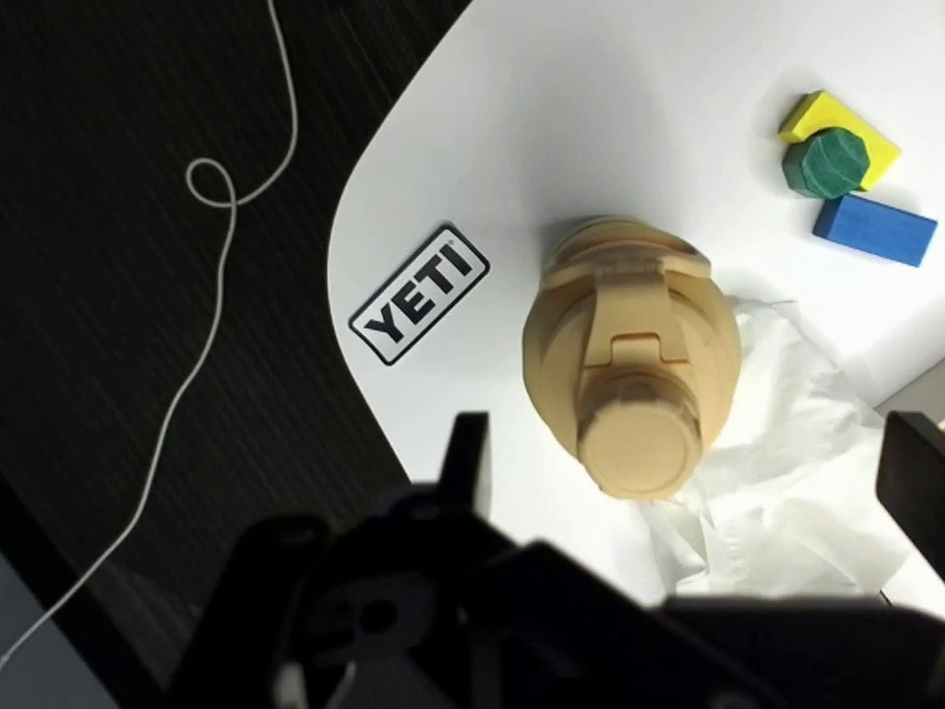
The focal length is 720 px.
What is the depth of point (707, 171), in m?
0.46
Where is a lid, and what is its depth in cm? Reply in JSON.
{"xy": [642, 448], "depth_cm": 22.0}
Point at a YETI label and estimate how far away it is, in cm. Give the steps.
Location: (420, 292)
Opposite edges: (368, 345), (471, 242)
Apparent size = sqrt((471 - 368)^2 + (345 - 242)^2) = 146 px
True size ≈ 10.2 cm
Depth = focal length * true size / apparent size = 720 * 10.2 / 146 = 50.3 cm
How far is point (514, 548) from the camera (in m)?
0.10
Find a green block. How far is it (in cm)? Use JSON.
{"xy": [828, 162], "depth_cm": 41.6}
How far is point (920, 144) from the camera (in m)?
0.45
